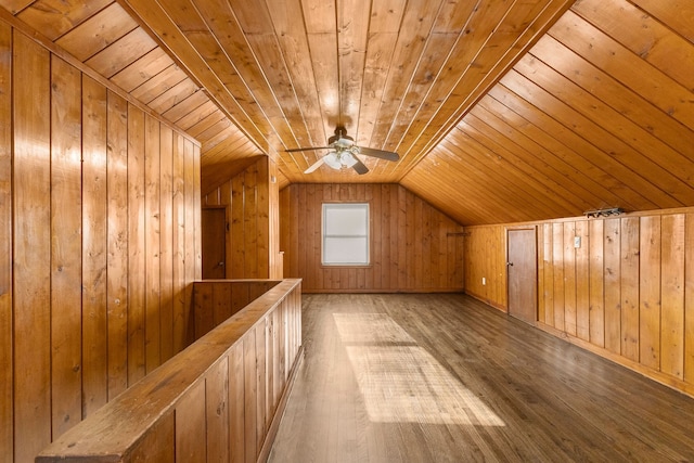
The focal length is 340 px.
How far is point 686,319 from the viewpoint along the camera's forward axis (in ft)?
8.76

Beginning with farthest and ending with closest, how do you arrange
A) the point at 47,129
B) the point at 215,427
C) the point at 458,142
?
the point at 458,142
the point at 47,129
the point at 215,427

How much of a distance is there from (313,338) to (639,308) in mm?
3308

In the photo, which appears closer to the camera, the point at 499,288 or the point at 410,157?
the point at 410,157

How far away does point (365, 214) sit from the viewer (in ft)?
24.6

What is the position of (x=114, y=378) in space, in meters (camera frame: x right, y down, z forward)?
(-1.55, 0.98, 2.25)

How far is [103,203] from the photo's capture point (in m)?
2.15

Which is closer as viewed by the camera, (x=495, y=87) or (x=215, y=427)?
(x=215, y=427)

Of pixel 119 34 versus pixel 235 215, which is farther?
pixel 235 215

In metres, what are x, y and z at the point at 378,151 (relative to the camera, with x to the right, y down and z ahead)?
(0.31, -0.77, 3.26)

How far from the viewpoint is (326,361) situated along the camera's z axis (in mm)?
3406

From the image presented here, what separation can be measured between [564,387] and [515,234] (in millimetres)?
2996

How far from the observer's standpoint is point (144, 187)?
104 inches

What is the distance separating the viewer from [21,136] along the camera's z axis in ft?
5.09

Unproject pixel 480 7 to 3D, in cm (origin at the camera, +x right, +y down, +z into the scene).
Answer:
(68, -114, 173)

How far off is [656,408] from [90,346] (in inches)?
152

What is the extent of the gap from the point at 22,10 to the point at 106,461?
6.29 ft

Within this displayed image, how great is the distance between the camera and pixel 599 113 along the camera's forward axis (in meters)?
2.24

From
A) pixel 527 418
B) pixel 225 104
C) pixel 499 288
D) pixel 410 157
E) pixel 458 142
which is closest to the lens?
pixel 527 418

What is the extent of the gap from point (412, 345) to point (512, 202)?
2343 millimetres

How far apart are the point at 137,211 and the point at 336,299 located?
461cm

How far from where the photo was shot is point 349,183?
7.41 metres

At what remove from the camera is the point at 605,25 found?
169 cm
